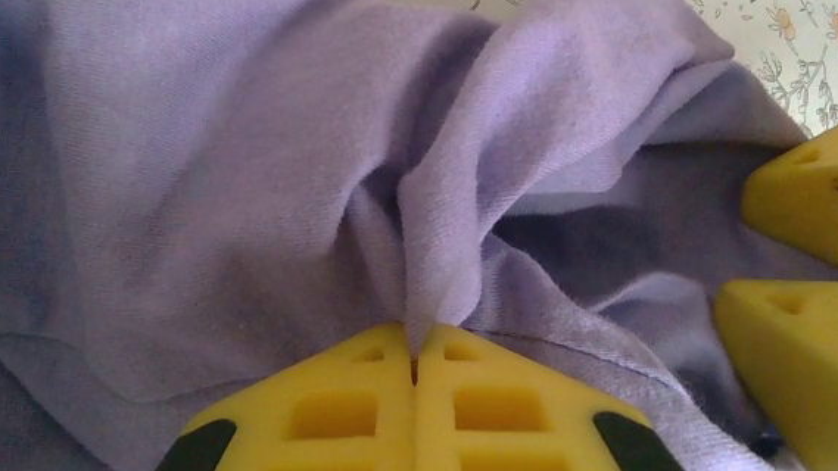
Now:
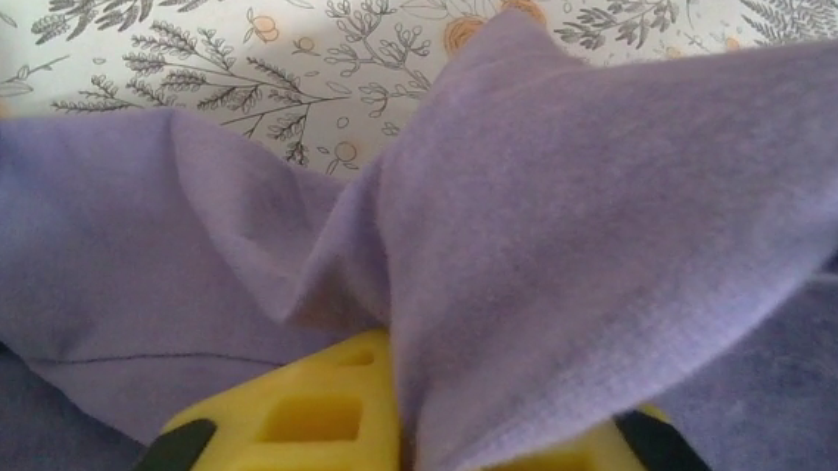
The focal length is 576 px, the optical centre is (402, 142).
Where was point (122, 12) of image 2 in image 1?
out of view
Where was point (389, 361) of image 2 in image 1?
on the gripper
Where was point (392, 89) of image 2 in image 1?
out of view
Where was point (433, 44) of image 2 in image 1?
out of view
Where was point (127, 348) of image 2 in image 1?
[118, 319]
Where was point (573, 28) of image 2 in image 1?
out of view
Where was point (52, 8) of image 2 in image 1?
out of view
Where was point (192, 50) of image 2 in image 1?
out of view
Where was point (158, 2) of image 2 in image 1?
out of view
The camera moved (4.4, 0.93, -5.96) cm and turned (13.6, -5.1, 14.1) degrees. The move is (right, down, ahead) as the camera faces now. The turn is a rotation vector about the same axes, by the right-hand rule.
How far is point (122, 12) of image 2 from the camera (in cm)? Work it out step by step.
In image 1: out of view, so can't triangulate
Depth: about 23.4 cm
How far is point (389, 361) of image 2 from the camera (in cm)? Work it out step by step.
In image 1: it moves with the camera, so can't triangulate
Depth: about 7.7 cm
